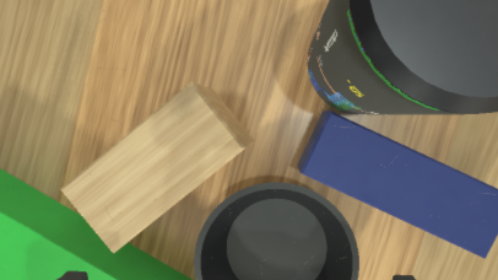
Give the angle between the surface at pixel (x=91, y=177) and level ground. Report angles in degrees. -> 1
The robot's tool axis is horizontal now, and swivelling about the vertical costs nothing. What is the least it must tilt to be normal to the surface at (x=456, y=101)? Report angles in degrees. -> 45
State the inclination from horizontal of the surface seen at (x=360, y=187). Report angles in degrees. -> 0
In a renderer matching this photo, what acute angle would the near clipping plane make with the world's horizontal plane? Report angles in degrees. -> 7
